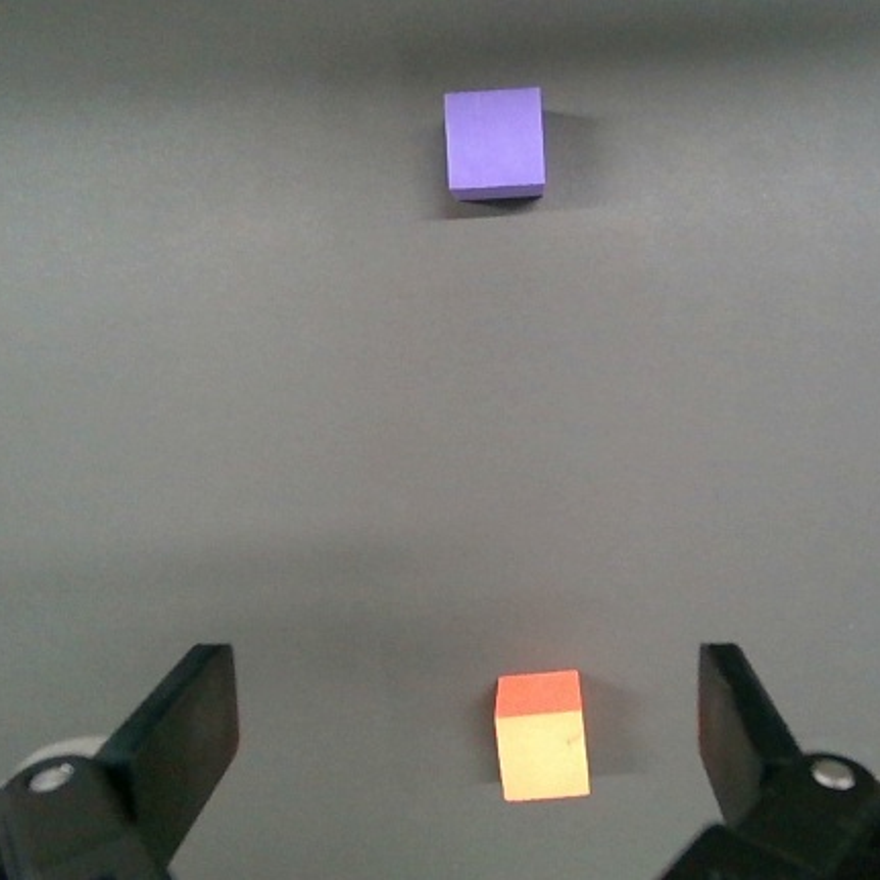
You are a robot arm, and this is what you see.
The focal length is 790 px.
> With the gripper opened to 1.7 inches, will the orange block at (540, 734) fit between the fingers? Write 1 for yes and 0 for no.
0
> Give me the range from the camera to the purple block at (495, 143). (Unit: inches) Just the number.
19.7
